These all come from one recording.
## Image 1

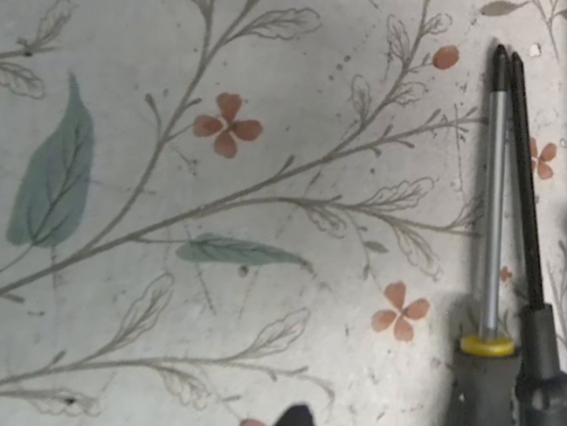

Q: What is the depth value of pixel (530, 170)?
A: 15.3cm
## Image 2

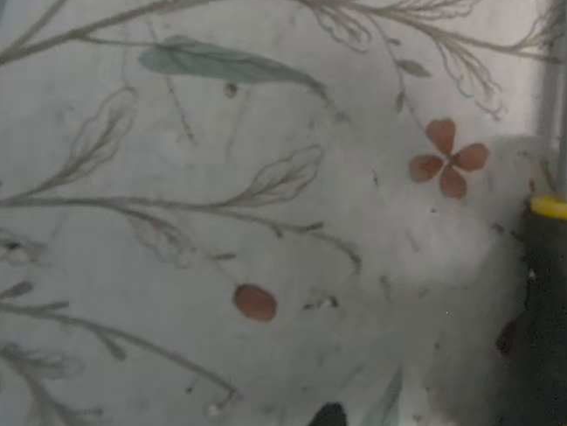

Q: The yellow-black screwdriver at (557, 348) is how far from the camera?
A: 9.8cm
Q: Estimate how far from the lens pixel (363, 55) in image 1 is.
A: 15.4cm
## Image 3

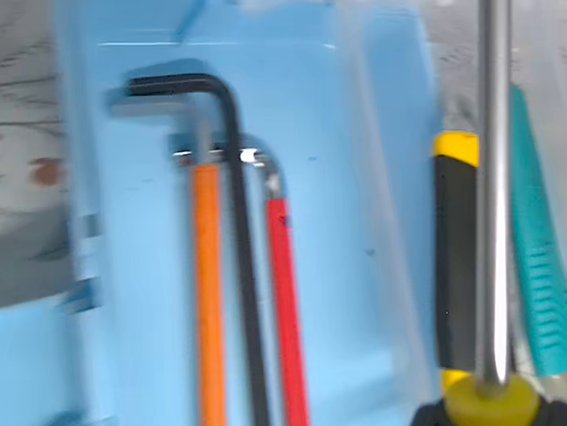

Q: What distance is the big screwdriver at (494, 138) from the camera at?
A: 8.8cm
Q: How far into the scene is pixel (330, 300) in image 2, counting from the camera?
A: 11.8cm
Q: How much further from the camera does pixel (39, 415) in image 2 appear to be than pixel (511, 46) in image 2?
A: 2.3cm
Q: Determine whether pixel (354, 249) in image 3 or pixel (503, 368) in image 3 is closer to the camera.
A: Pixel (503, 368) in image 3
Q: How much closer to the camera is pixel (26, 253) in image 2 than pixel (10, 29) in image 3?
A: 17.7cm
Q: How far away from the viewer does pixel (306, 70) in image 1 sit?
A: 15.4cm
